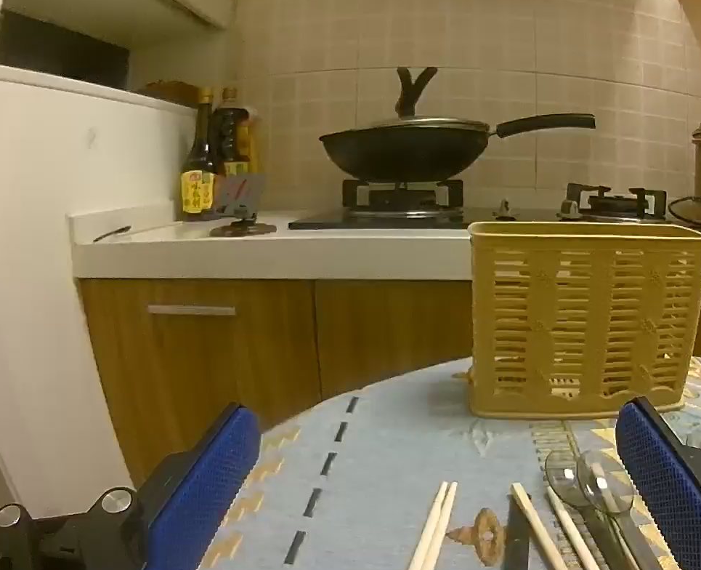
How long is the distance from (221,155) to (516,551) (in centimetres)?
92.4

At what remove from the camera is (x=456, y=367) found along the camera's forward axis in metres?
0.42

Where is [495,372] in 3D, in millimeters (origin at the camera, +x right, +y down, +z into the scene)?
(107, 66, 318)

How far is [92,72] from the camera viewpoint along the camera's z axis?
37.65 inches

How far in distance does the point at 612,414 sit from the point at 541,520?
0.13 metres

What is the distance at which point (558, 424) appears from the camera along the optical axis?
30.0cm

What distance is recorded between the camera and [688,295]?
0.856 ft

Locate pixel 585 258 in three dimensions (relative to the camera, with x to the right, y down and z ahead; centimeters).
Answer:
(15.8, -1.8, 27.3)

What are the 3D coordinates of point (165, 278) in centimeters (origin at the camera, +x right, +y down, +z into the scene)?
(-25.8, -0.8, 58.2)

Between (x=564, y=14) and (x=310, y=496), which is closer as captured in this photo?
(x=310, y=496)

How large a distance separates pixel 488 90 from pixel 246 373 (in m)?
0.85

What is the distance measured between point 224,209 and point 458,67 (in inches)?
29.09

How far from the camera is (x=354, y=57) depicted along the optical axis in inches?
40.32

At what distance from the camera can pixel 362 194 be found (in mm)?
842

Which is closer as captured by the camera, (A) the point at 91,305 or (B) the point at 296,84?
(A) the point at 91,305

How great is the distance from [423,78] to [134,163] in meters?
0.54

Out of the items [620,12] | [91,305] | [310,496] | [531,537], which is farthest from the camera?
[620,12]

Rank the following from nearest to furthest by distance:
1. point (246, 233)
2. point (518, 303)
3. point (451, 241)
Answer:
point (518, 303)
point (451, 241)
point (246, 233)

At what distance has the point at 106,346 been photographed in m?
0.64

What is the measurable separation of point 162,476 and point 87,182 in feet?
2.31

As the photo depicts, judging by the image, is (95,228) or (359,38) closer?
(95,228)

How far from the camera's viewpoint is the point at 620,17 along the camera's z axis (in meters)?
0.87

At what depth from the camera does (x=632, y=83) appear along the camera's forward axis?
0.91m
